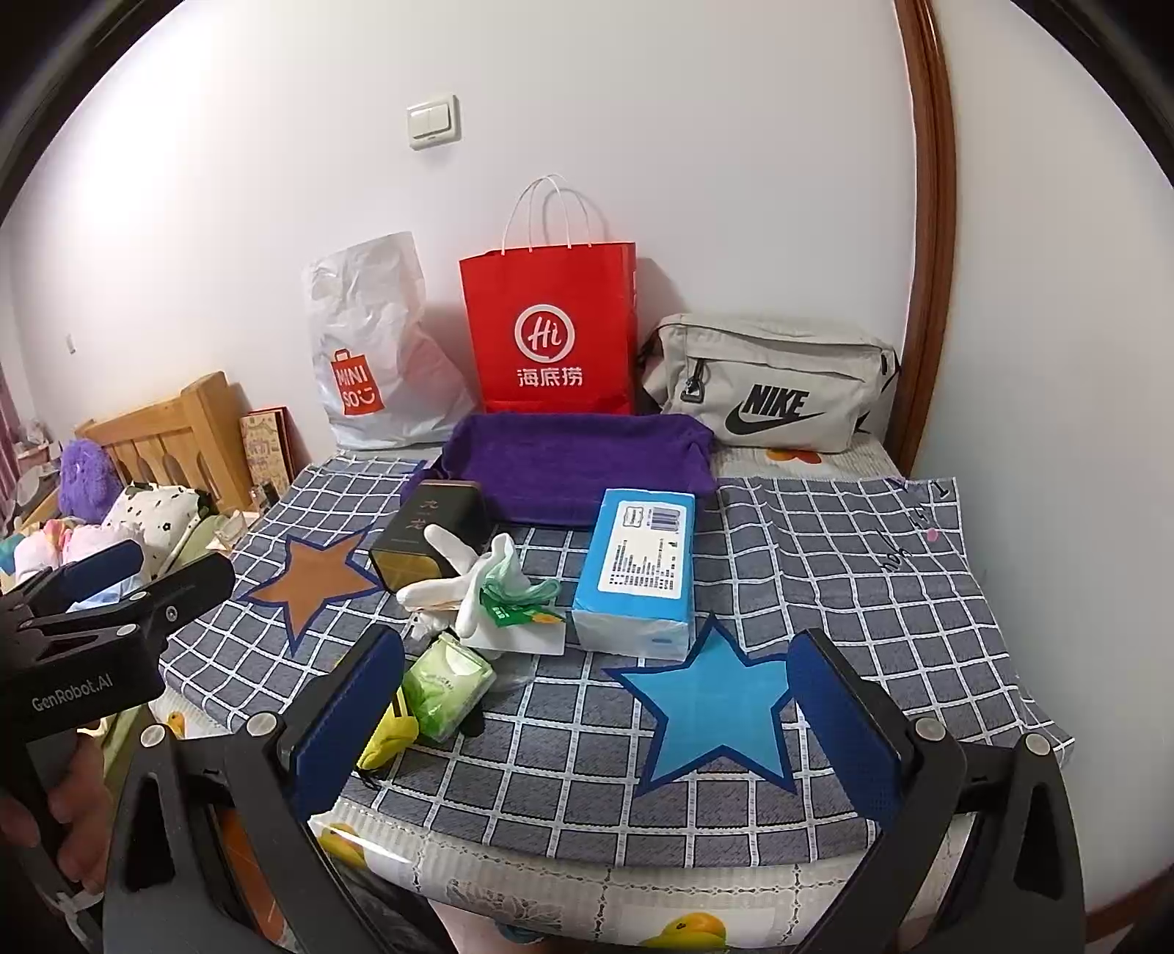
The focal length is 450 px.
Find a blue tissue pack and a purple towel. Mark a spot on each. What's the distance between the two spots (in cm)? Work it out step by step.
Blue tissue pack: pixel (633, 597), depth: about 33.6 cm
Purple towel: pixel (540, 468), depth: about 59.0 cm
Offset in the image plane: about 15.3 cm
Depth offset = 59.0 - 33.6 = 25.4 cm
Straight-line distance = sqrt(offset in the image plane^2 + depth offset^2) = sqrt(15.3^2 + 25.4^2) = 29.7 cm
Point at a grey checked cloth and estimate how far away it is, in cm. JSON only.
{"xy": [866, 561], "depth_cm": 41.3}
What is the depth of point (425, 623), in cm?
36.6
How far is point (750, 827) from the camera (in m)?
0.224
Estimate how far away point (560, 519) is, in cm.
47.9
